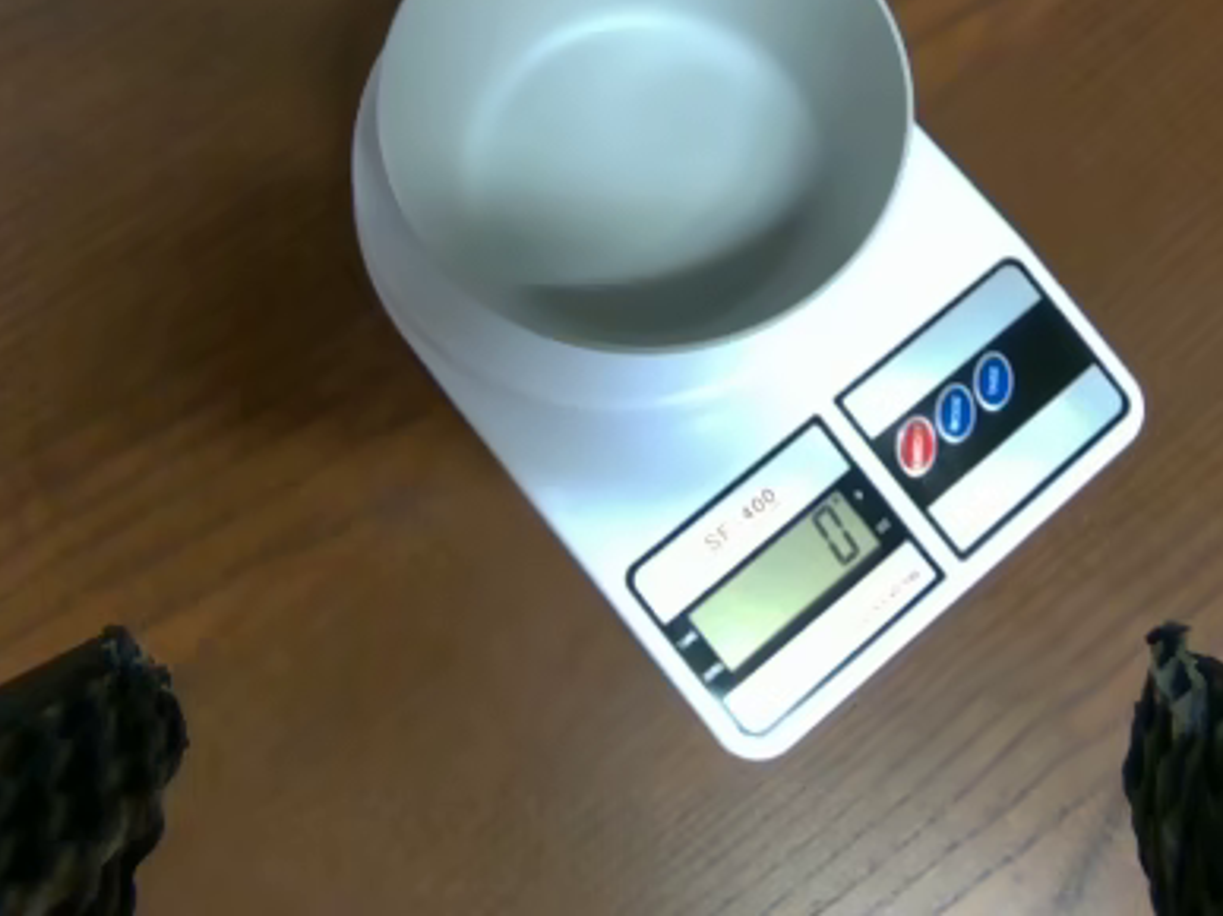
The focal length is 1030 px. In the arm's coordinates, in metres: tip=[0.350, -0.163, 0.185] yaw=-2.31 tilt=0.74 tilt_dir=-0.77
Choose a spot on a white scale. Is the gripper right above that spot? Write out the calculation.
White scale: at (785, 478)
Spot straight below the gripper: (635, 669)
Gap right in the image ≈ 0.038 m
Gap up in the image ≈ 0.048 m
Image right, in the arm's axes = (cos(yaw), sin(yaw)) = (cos(-2.31), sin(-2.31)) = (-0.674, -0.739)
Image up, in the arm's axes = (-sin(yaw), cos(yaw)) = (0.739, -0.674)
Move = gap right · image right + gap up · image up = 0.038 · (-0.674, -0.739) + 0.048 · (0.739, -0.674) = (0.010, -0.060) m
Goal = tip + move = (0.350, -0.163) + (0.010, -0.060) = (0.360, -0.223) m
Distance to move = √(0.010² + (-0.060)²) = 0.061 m
Lined up (within 0.02 m)? 0.061 ≥ 0.02, so no
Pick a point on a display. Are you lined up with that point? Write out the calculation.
Display: at (826, 541)
Spot straight below the gripper: (635, 669)
Gap right in the image ≈ 0.050 m
Gap up in the image ≈ 0.033 m
Image right, in the arm's axes = (cos(yaw), sin(yaw)) = (cos(-2.31), sin(-2.31)) = (-0.674, -0.739)
Image up, in the arm's axes = (-sin(yaw), cos(yaw)) = (0.739, -0.674)
Move = gap right · image right + gap up · image up = 0.050 · (-0.674, -0.739) + 0.033 · (0.739, -0.674) = (-0.009, -0.059) m
Goal = tip + move = (0.350, -0.163) + (-0.009, -0.059) = (0.341, -0.222) m
Distance to move = √((-0.009)² + (-0.059)²) = 0.060 m
Lined up (within 0.02 m)? 0.060 ≥ 0.02, so no
